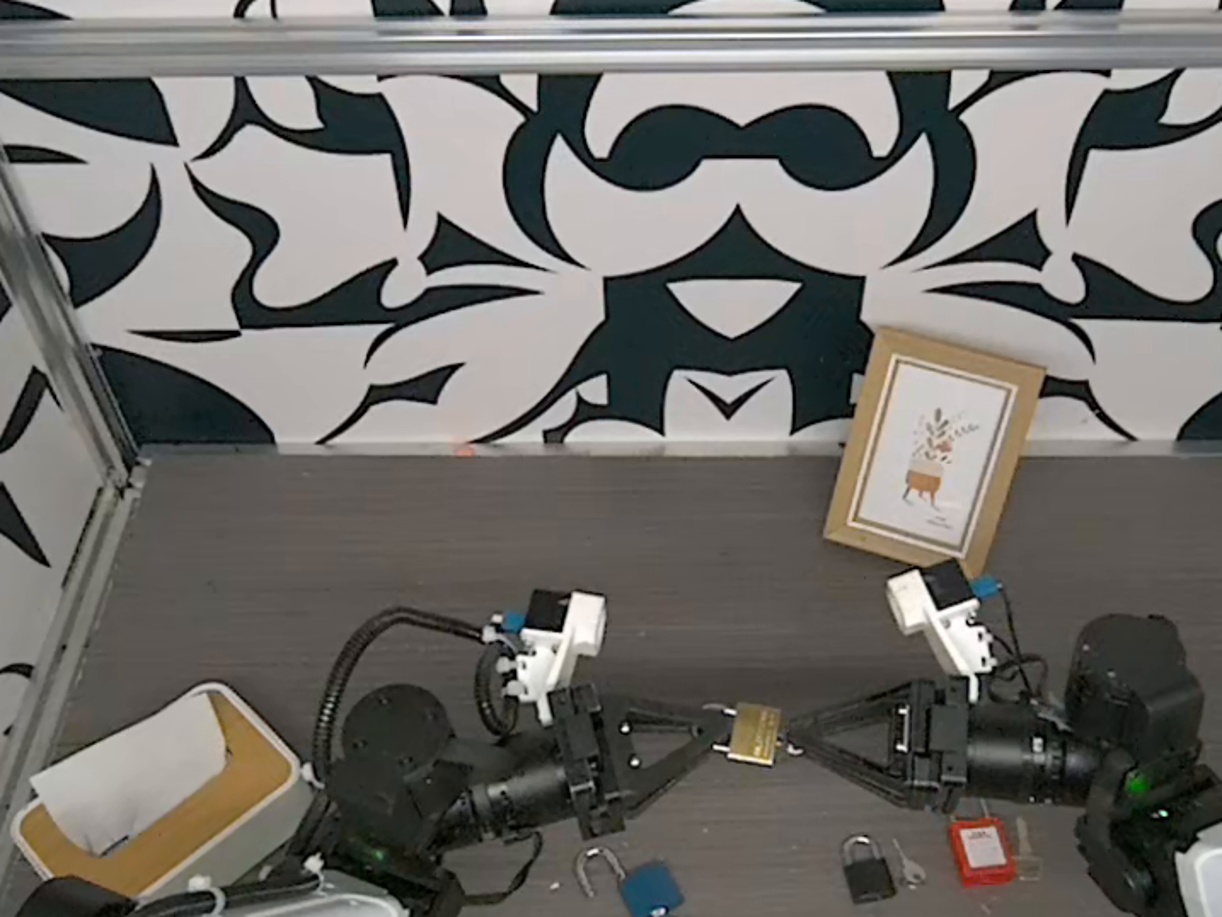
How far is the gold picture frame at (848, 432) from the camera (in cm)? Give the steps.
Actual size ≈ 19.4 cm
Endpoints: (820, 539), (876, 324)
Apparent size = √((876 − 820)² + (539 − 324)²) = 222 px
Focal length ≈ 1290 px
Depth = focal length × actual size ÷ apparent size = 1290 × 19.4 ÷ 222 = 112.7 cm
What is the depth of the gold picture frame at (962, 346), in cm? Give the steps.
Actual size ≈ 14.8 cm
Endpoints: (876, 324), (1049, 369)
Apparent size = √((1049 − 876)² + (369 − 324)²) = 179 px
Depth = focal length × actual size ÷ apparent size = 1290 × 14.8 ÷ 179 = 106.7 cm
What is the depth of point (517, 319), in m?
1.162
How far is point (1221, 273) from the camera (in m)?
1.149
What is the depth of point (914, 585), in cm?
78.9
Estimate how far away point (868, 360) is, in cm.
110.0
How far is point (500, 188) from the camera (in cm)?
107.4
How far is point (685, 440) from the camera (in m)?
1.274
